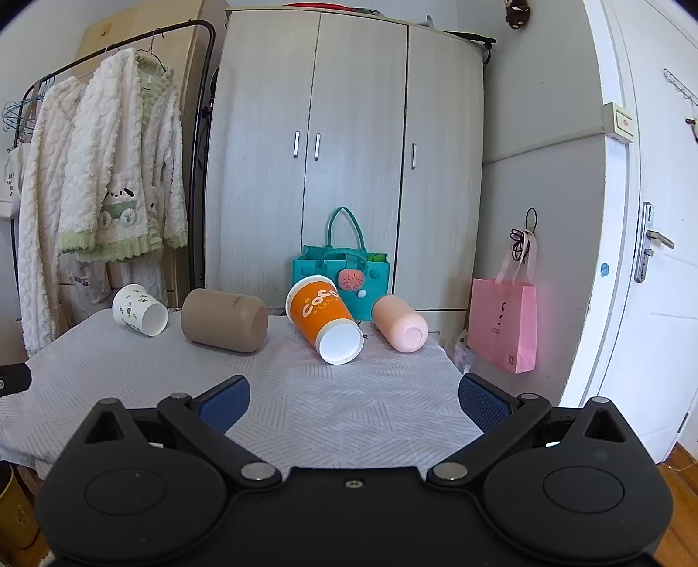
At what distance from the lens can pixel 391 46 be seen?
0.965 m

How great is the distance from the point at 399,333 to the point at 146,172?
876 millimetres

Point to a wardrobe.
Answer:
(344, 152)

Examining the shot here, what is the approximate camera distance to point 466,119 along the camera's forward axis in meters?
1.107

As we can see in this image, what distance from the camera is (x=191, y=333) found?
15.65 inches

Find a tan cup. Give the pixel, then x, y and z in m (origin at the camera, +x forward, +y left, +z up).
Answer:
(224,321), at (0.385, 0.159, -0.021)

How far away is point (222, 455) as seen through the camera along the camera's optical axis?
6.0 cm

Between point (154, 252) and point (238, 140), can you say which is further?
point (238, 140)

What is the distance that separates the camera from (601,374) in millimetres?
705

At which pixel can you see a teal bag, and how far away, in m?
(344, 270), 0.961 m

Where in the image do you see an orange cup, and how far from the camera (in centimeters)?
(325, 319), 40.8 centimeters

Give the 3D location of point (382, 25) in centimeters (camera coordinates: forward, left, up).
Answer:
(92.6, -12.1, 110.1)

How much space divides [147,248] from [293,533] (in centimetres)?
94.7

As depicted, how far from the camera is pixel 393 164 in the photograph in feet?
3.652

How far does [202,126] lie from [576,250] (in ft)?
4.939

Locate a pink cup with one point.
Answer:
(399, 323)

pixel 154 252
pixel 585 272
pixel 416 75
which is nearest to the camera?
pixel 585 272

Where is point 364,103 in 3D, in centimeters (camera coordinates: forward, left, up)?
(102.6, -4.6, 73.5)

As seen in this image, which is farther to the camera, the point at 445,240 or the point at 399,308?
the point at 445,240

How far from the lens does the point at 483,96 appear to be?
109.1 cm

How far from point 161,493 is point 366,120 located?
1.228 m

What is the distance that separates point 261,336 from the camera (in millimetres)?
418

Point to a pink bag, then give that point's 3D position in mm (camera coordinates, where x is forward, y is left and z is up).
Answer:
(501,326), at (951, -475, -72)
